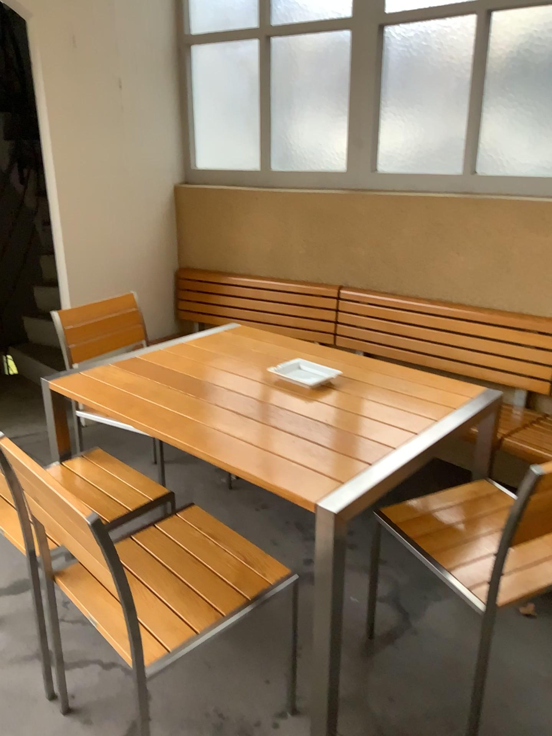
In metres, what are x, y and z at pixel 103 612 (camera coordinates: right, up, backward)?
(-0.39, -0.57, -1.39)

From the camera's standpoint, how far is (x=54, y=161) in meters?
2.90

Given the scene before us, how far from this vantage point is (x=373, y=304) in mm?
2990

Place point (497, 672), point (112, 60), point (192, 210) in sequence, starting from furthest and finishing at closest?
point (192, 210), point (112, 60), point (497, 672)

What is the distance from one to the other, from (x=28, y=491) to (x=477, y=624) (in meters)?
1.41

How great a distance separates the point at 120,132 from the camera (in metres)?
3.16

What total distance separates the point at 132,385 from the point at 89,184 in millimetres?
1562

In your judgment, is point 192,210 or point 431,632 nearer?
point 431,632

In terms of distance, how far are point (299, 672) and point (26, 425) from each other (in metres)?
2.19

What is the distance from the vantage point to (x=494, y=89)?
2.59 m

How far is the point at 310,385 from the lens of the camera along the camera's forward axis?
6.35ft

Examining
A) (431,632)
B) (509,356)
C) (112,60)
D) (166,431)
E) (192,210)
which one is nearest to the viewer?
(166,431)

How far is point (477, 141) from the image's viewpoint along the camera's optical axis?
2.69 metres

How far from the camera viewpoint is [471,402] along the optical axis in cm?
188

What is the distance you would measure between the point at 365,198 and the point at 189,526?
189 centimetres

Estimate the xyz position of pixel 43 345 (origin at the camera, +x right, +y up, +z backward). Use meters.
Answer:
(-1.57, 0.10, -4.15)

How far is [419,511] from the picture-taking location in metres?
1.76

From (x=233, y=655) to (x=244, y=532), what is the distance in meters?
0.60

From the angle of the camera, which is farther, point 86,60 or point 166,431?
point 86,60

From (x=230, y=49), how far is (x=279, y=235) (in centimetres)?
103

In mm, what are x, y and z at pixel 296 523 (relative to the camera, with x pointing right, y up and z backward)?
(86, -659, -2465)

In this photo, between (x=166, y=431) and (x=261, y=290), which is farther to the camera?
(x=261, y=290)

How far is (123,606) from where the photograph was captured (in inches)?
50.7
